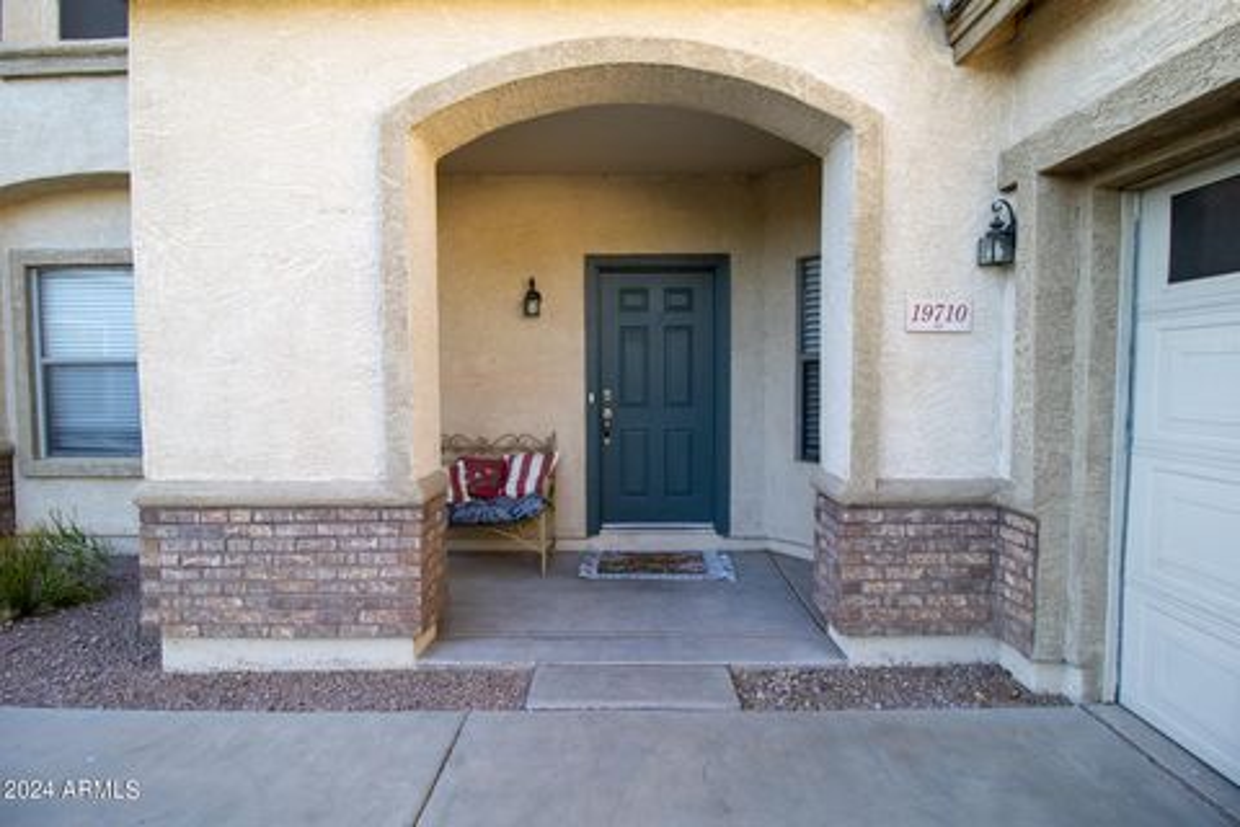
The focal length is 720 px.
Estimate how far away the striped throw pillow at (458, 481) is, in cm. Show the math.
Edges: (456, 459), (462, 503)
True size ≈ 33.4 cm
Size in the image = √((462 − 456)² + (503 − 459)²) = 44 px
Depth = focal length × true size / size in the image = 720 × 33.4 / 44 = 546.5 cm
